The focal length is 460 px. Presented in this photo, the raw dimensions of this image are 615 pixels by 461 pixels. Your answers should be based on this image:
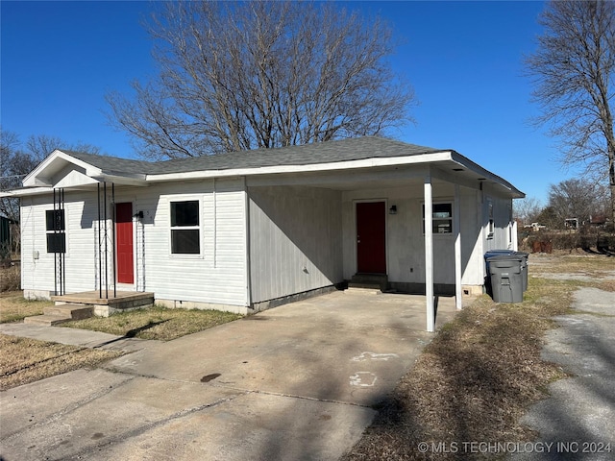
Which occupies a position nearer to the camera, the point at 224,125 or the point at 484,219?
the point at 484,219

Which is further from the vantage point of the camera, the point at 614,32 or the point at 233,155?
the point at 614,32

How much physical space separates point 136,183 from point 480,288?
787 cm

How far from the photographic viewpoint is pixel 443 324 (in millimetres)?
7344

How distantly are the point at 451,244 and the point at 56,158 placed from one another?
8848 mm

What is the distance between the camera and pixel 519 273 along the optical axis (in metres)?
9.31

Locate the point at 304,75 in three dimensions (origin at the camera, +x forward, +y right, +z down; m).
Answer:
(24.09, -0.18, -8.20)

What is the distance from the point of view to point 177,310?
920 cm

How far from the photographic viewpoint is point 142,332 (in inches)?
285

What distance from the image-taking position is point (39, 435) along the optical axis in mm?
3668

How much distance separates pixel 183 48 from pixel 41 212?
14.1 metres

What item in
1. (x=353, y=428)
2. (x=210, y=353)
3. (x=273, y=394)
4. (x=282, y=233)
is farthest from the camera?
(x=282, y=233)

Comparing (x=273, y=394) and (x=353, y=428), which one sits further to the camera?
(x=273, y=394)

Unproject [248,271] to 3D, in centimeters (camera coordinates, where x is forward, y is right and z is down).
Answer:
(862, -112, 77)

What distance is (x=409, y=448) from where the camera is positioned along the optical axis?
328 centimetres

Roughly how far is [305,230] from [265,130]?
1624 centimetres

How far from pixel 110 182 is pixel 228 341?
4.45 m

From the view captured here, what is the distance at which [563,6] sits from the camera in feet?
82.7

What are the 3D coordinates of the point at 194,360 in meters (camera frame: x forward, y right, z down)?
(5.65, -1.40, 1.61)

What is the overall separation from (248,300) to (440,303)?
13.1ft

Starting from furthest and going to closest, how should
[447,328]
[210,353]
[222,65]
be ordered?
[222,65]
[447,328]
[210,353]

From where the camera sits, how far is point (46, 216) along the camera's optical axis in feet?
38.0

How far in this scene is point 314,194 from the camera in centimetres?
1084
